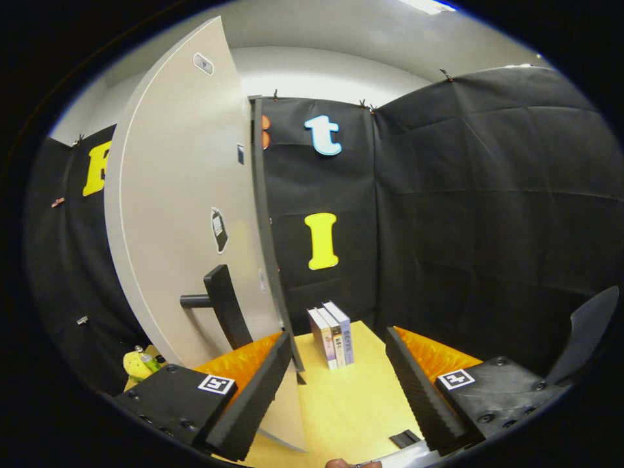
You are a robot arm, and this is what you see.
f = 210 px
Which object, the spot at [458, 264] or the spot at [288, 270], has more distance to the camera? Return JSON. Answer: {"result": "spot at [288, 270]"}
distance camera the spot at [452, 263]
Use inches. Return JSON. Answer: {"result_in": 30.4}
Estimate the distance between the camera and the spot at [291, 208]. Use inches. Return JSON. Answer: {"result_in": 38.8}
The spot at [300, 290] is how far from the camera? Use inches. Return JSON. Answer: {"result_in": 40.9}
